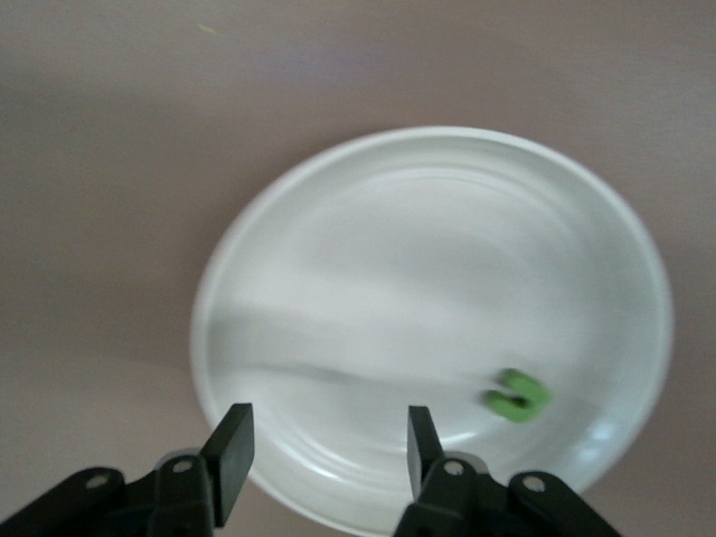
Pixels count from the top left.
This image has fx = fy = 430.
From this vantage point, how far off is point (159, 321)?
Point (159, 321) is at a depth of 20.7 centimeters.
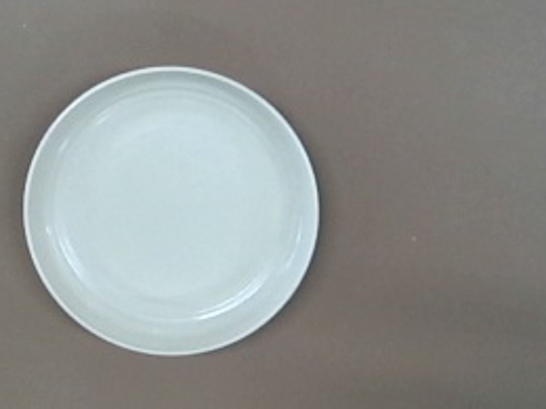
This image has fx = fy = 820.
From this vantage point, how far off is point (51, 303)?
Point (51, 303) is at a depth of 57.7 centimeters.
